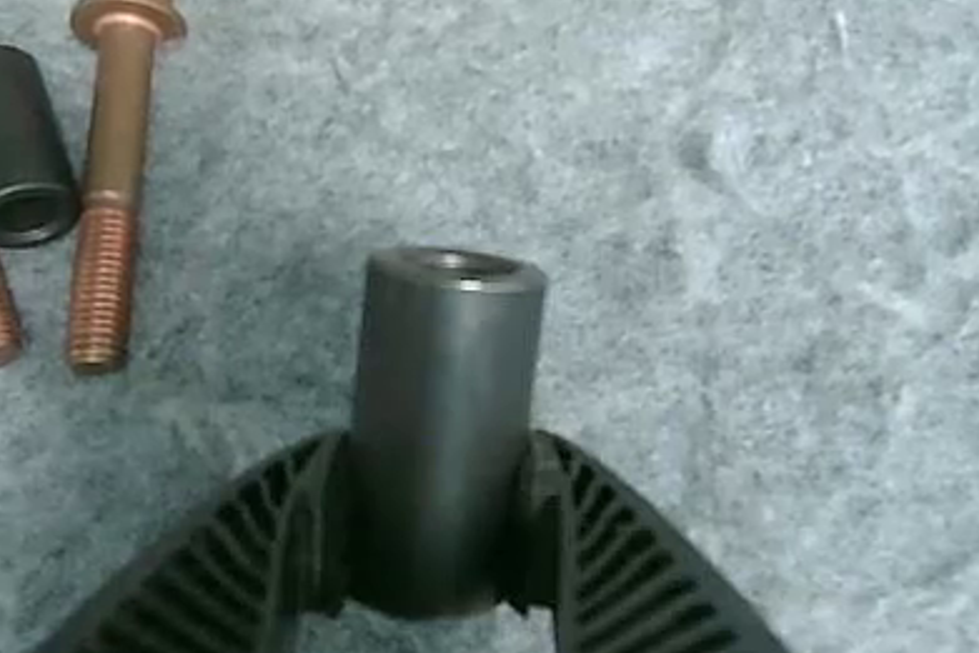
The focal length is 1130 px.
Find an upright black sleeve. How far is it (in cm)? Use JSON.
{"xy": [449, 376], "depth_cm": 11.2}
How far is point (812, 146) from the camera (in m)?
0.20
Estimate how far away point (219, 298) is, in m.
0.19
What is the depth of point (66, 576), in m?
0.17
